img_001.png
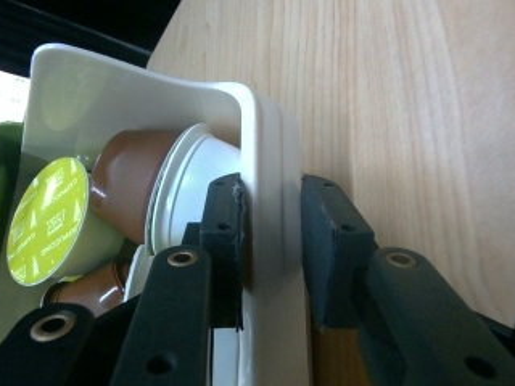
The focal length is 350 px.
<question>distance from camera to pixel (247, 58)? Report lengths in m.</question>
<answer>0.246</answer>
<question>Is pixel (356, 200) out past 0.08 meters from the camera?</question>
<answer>yes</answer>
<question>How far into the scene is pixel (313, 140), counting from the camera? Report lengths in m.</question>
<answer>0.169</answer>
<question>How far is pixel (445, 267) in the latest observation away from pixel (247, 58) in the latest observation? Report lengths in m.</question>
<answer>0.193</answer>
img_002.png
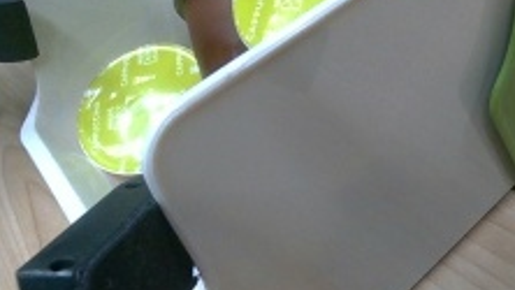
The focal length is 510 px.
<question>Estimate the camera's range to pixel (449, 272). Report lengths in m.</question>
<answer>0.163</answer>
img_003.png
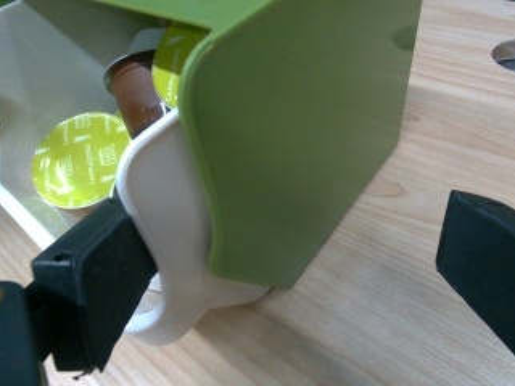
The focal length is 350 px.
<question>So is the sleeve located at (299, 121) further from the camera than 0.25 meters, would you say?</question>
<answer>no</answer>
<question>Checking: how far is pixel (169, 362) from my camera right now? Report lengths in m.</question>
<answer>0.159</answer>
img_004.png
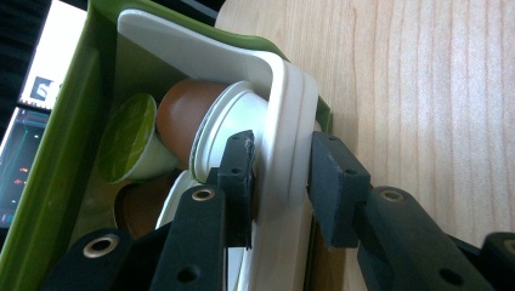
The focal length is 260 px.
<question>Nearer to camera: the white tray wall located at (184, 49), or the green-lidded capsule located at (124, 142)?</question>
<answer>white tray wall</answer>
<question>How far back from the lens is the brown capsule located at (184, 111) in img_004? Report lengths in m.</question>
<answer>0.109</answer>
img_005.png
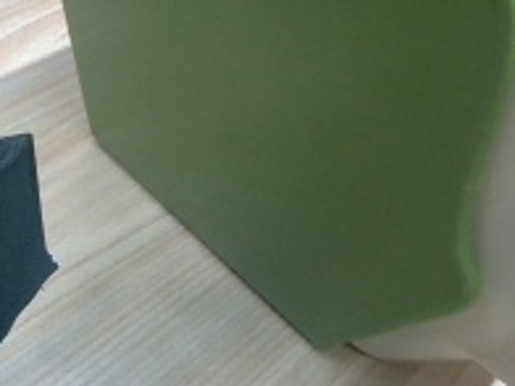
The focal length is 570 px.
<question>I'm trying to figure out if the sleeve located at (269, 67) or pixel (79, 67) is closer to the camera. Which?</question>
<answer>sleeve located at (269, 67)</answer>
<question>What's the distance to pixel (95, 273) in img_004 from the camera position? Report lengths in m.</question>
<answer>0.049</answer>
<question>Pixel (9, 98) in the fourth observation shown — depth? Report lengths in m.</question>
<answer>1.336</answer>
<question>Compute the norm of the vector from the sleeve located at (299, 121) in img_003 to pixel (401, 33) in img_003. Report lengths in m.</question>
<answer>0.076</answer>
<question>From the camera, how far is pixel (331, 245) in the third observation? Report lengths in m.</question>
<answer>0.183</answer>
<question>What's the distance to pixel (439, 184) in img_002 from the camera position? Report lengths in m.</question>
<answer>0.132</answer>
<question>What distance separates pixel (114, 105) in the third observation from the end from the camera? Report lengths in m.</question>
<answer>0.198</answer>
